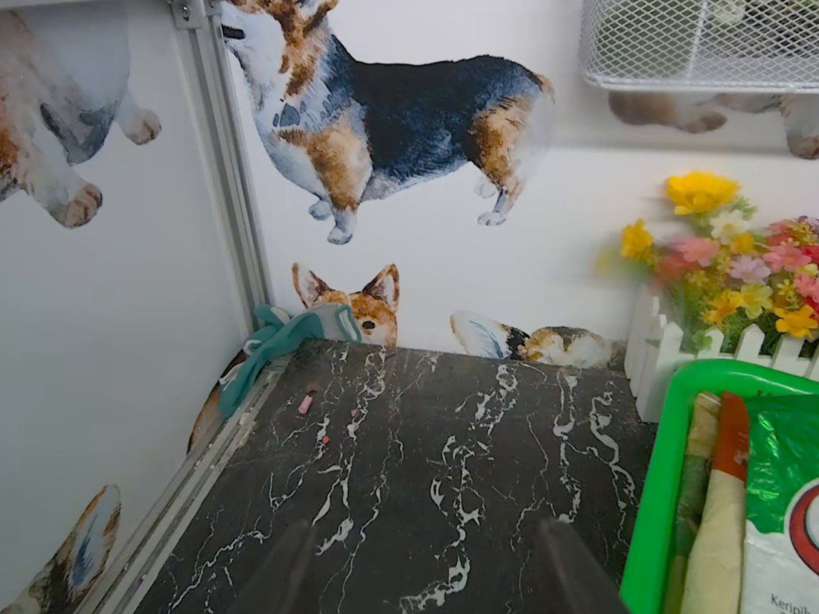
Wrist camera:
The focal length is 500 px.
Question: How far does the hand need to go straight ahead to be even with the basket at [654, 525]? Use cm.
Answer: That'd be 16.4 centimetres.

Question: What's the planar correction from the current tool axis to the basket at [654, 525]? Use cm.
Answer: Move 14.9 centimetres to the right and 21.1 centimetres down.

